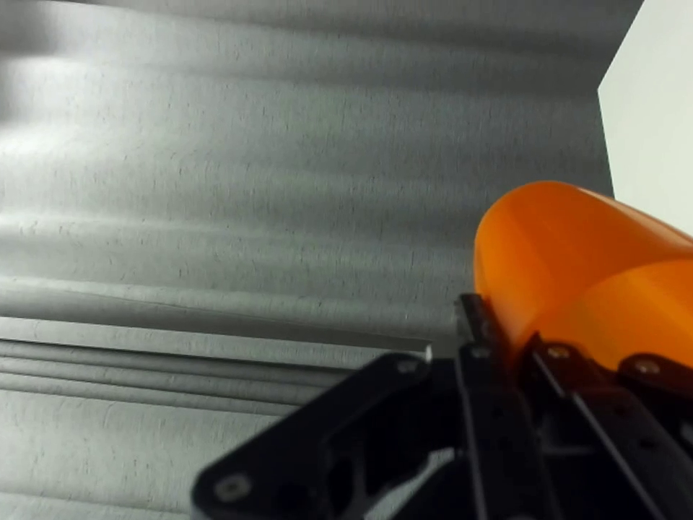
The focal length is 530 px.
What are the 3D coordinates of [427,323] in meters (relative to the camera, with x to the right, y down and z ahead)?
(0.168, 0.132, 1.083)

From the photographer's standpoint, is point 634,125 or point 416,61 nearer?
point 634,125

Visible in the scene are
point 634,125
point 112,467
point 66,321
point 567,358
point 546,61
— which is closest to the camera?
point 567,358

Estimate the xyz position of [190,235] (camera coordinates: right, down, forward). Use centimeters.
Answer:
(-33.9, -5.5, 118.8)

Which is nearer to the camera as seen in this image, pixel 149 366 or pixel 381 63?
pixel 149 366

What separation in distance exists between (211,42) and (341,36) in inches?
12.72

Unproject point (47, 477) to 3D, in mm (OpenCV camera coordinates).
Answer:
(-537, 393, 1003)

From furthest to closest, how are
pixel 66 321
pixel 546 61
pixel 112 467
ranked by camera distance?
pixel 546 61
pixel 66 321
pixel 112 467

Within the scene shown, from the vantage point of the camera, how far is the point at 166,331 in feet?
3.523

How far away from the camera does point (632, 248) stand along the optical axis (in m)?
0.127

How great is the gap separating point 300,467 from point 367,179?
113.5cm

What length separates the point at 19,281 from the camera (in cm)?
117.0

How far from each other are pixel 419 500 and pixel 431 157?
117.0 cm

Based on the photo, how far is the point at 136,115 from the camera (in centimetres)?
130.3

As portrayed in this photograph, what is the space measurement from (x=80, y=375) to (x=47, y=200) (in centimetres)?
43.7

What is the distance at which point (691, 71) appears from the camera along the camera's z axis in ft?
1.947

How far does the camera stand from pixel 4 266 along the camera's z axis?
3.932ft

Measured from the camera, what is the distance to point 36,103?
1339 millimetres

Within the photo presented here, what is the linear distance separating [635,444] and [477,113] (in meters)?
1.237

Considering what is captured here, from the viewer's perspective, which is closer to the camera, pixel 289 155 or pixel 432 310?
pixel 432 310

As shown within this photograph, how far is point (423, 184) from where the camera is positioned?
1188 mm

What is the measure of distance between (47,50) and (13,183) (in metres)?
0.370

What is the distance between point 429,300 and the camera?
1099 millimetres
